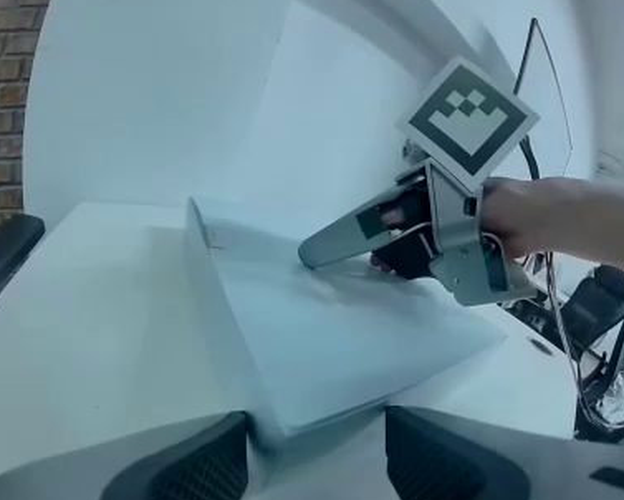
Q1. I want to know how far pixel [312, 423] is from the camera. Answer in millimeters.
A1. 69 mm from the camera.

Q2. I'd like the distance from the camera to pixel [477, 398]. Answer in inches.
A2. I'd say 7.3 in.

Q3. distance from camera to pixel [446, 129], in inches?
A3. The camera is 5.3 in from pixel [446, 129].

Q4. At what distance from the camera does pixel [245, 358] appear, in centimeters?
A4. I'd say 9.2 cm.

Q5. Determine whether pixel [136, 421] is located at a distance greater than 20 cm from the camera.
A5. no

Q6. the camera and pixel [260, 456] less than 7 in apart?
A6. yes

